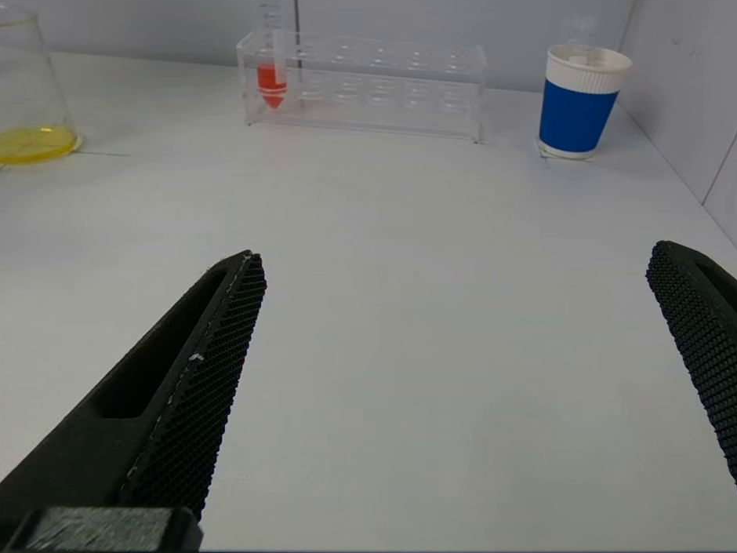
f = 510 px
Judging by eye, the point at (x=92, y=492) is 7.0 cm from the camera.
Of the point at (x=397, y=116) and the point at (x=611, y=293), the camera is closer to the point at (x=611, y=293).
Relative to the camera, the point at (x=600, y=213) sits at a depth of 41.1 cm.
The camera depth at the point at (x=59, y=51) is 69.2 cm.
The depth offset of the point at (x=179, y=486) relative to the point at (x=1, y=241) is -28.1 cm.
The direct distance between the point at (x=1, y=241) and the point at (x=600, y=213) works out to 44.2 cm.
